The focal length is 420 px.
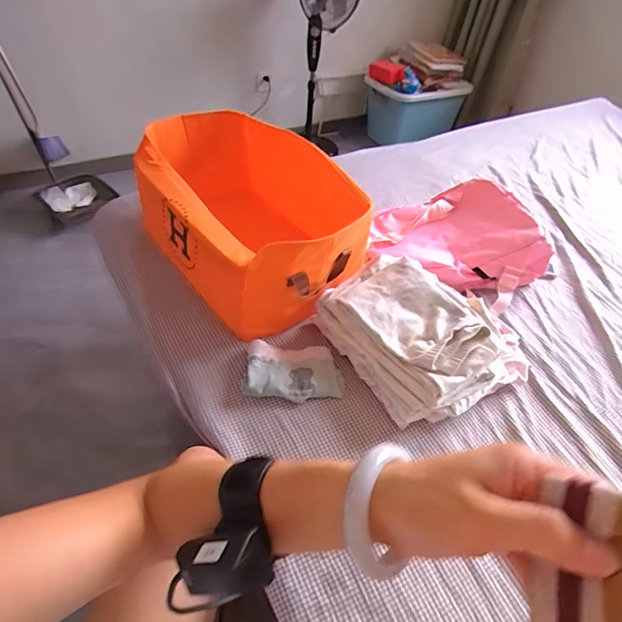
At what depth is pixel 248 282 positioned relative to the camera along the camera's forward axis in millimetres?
627

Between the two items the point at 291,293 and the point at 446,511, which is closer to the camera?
the point at 446,511

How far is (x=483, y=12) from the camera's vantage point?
2.237 meters

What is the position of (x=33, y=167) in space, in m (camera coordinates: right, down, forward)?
(-0.969, -0.502, 1.465)

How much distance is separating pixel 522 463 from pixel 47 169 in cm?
169.0

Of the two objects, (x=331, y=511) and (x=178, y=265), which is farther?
(x=178, y=265)

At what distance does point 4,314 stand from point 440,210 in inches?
49.18

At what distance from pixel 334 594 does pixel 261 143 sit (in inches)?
30.32

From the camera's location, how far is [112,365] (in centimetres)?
113.2

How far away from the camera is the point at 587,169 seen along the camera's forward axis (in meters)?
1.237

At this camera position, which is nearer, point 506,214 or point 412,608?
point 412,608

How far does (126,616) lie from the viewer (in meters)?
0.466

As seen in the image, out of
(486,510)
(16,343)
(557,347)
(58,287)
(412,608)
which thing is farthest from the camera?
(58,287)

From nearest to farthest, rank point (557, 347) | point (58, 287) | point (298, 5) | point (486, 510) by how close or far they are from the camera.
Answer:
1. point (486, 510)
2. point (557, 347)
3. point (58, 287)
4. point (298, 5)

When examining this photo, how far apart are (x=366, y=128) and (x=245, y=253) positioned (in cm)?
187.8

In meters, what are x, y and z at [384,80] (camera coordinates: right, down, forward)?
(0.368, -1.151, 2.099)

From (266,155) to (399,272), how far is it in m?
0.394

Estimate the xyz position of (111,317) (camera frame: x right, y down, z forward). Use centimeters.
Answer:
(-57.4, 1.8, 120.7)

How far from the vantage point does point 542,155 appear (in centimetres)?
128.2

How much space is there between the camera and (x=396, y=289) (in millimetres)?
675

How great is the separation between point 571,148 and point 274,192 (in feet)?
3.345

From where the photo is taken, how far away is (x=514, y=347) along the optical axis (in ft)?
2.248

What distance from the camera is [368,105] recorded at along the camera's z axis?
7.252ft
